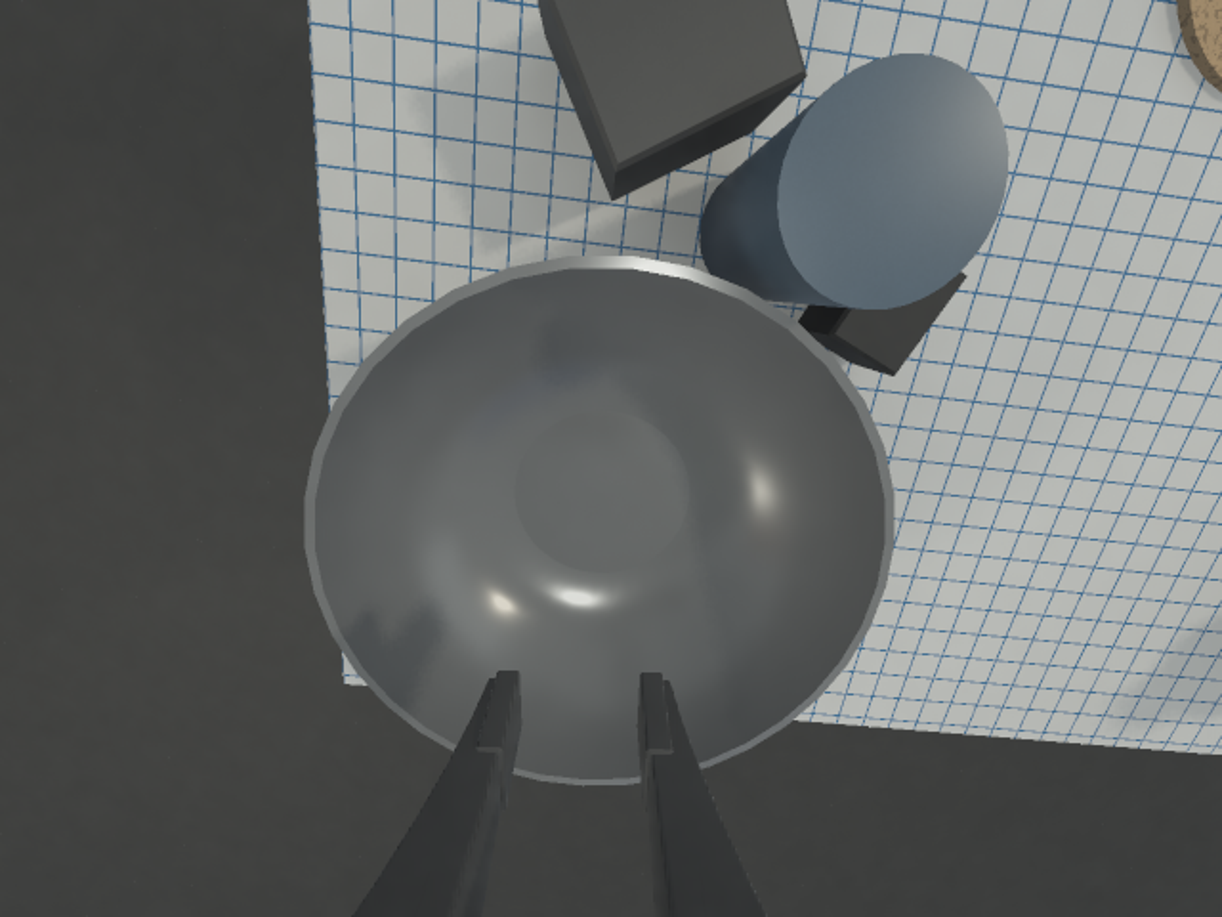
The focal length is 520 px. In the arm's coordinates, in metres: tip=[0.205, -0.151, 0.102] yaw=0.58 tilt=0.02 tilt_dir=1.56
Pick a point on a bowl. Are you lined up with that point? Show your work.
Bowl: at (600, 512)
Spot straight below the gripper: (589, 505)
Gap right in the image ≈ 0.004 m
Gap up in the image ≈ -0.003 m
Image right, in the arm's axes = (cos(yaw), sin(yaw)) = (cos(0.58), sin(0.58)) = (0.836, 0.548)
Image up, in the arm's axes = (-sin(yaw), cos(yaw)) = (-0.548, 0.836)
Move = gap right × image right + gap up × image up = 0.004 × (0.836, 0.548) + (-0.003) × (-0.548, 0.836) = (0.005, 0.000) m
Target = tip + move = (0.205, -0.151) + (0.005, 0.000) = (0.210, -0.151) m
Length of the move = √(0.005² + 0.000²) = 0.005 m
Lined up (within 0.02 m)? 0.005 < 0.02, so yes
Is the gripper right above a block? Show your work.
Block: at (877, 329)
Spot straight below the gripper: (589, 505)
Gap right in the image ≈ 0.092 m
Gap up in the image ≈ 0.077 m
Image right, in the arm's axes = (cos(yaw), sin(yaw)) = (cos(0.58), sin(0.58)) = (0.836, 0.548)
Image up, in the arm's axes = (-sin(yaw), cos(yaw)) = (-0.548, 0.836)
Move = gap right × image right + gap up × image up = 0.092 × (0.836, 0.548) + 0.077 × (-0.548, 0.836) = (0.035, 0.115) m
Target = tip + move = (0.205, -0.151) + (0.035, 0.115) = (0.240, -0.036) m
Length of the move = √(0.035² + 0.115²) = 0.120 m
Lined up (within 0.02 m)? 0.120 ≥ 0.02, so no
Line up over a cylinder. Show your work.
Cylinder: at (865, 190)
Spot straight below the gripper: (589, 505)
Gap right in the image ≈ 0.056 m
Gap up in the image ≈ 0.108 m
Image right, in the arm's axes = (cos(yaw), sin(yaw)) = (cos(0.58), sin(0.58)) = (0.836, 0.548)
Image up, in the arm's axes = (-sin(yaw), cos(yaw)) = (-0.548, 0.836)
Move = gap right × image right + gap up × image up = 0.056 × (0.836, 0.548) + 0.108 × (-0.548, 0.836) = (-0.012, 0.121) m
Target = tip + move = (0.205, -0.151) + (-0.012, 0.121) = (0.193, -0.030) m
Length of the move = √((-0.012)² + 0.121²) = 0.122 m
Lined up to begin with (within 0.02 m)? 0.122 ≥ 0.02, so no
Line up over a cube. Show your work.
Cube: at (669, 77)
Spot straight below the gripper: (589, 505)
Gap right in the image ≈ 0.019 m
Gap up in the image ≈ 0.137 m
Image right, in the arm's axes = (cos(yaw), sin(yaw)) = (cos(0.58), sin(0.58)) = (0.836, 0.548)
Image up, in the arm's axes = (-sin(yaw), cos(yaw)) = (-0.548, 0.836)
Move = gap right × image right + gap up × image up = 0.019 × (0.836, 0.548) + 0.137 × (-0.548, 0.836) = (-0.059, 0.125) m
Target = tip + move = (0.205, -0.151) + (-0.059, 0.125) = (0.146, -0.026) m
Length of the move = √((-0.059)² + 0.125²) = 0.138 m
Lined up to begin with (within 0.02 m)? 0.138 ≥ 0.02, so no
